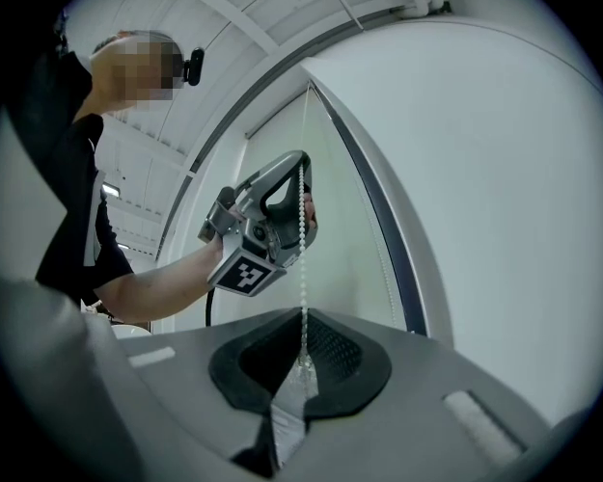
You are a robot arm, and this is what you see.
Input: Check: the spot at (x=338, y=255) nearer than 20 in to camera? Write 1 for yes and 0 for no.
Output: 1
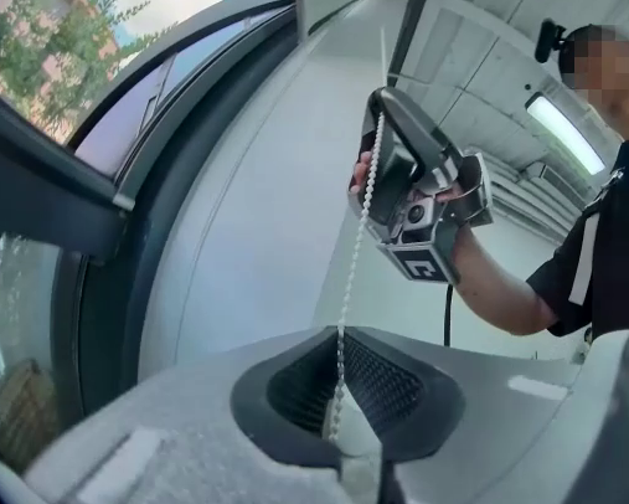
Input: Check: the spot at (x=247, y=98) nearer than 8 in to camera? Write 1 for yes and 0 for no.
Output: 0
